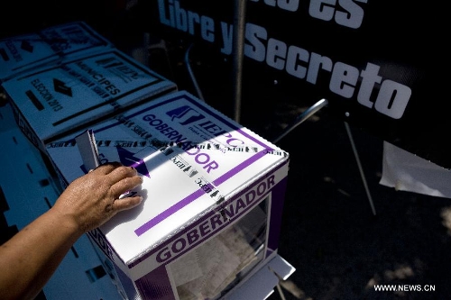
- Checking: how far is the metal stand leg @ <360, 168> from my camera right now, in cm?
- Looks like 140.3 centimetres.
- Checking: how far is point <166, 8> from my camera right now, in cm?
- Looks like 121.3 centimetres.
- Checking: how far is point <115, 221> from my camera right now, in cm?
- Looks like 65.0 centimetres.
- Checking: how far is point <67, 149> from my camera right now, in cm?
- Looks like 78.7 centimetres.
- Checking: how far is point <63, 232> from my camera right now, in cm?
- Looks like 62.0 centimetres.
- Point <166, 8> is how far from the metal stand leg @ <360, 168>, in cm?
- I get 81.2 centimetres.
